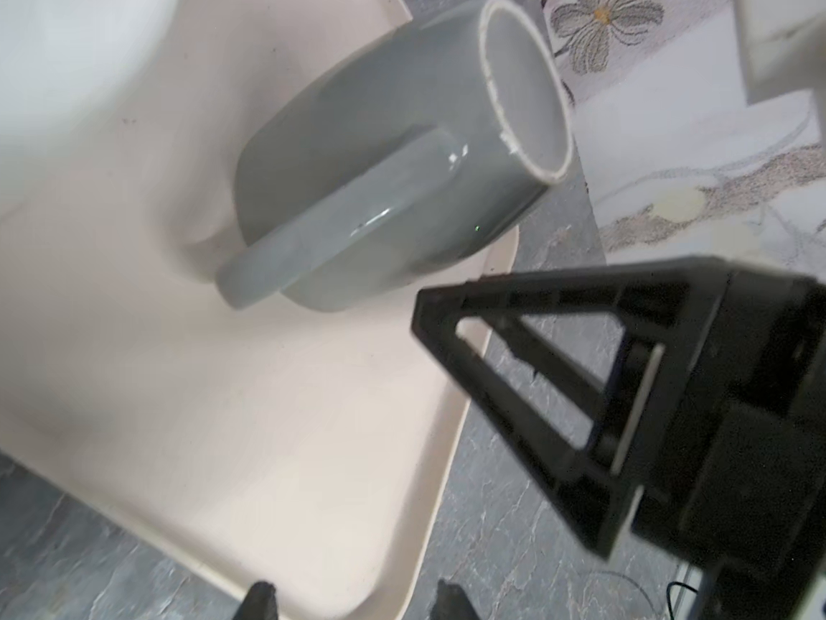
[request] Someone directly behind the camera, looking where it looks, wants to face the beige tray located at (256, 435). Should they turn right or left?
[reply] Left.
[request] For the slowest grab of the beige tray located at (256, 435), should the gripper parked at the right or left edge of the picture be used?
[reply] Right.
